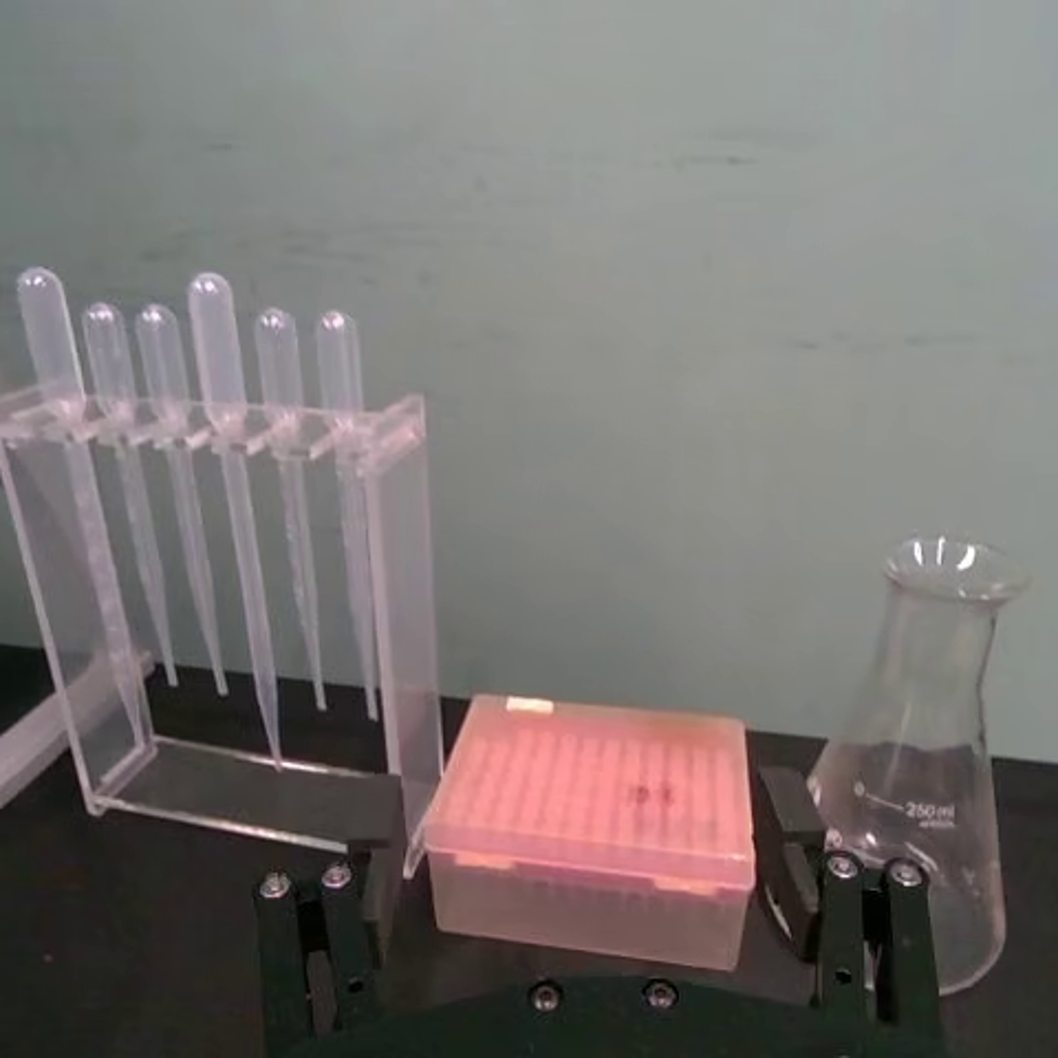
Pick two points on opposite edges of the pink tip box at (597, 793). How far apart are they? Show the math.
Actual size ≈ 9.6 cm
Edge pixels: (576, 949), (610, 705)
Size in pixels = √((610 - 576)² + (949 - 705)²) = 246 px
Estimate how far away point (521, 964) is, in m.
0.314
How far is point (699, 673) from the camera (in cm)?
77.4
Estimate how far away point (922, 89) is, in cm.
56.0
